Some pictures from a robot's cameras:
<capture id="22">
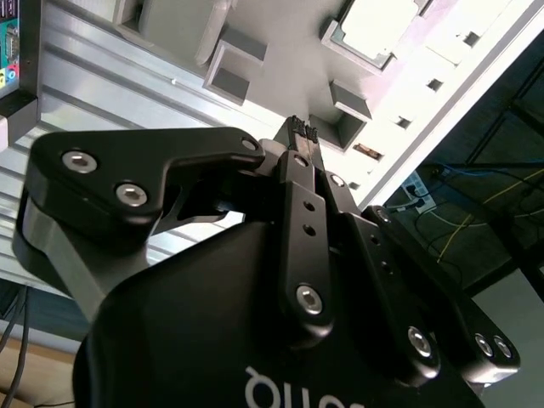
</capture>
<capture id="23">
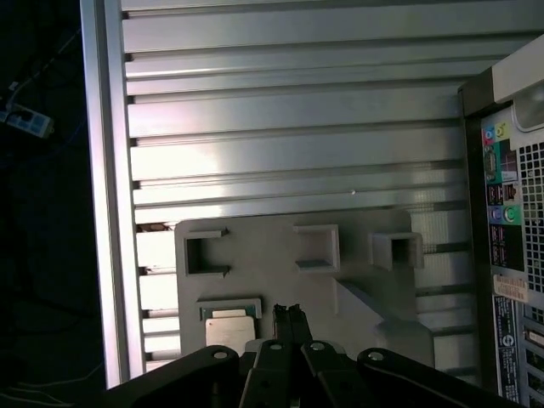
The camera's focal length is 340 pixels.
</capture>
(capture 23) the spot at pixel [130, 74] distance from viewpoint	311 millimeters
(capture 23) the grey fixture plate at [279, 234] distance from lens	307 millimeters
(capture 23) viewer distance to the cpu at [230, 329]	290 millimeters
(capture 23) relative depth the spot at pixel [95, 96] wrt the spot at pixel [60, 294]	-796 millimeters
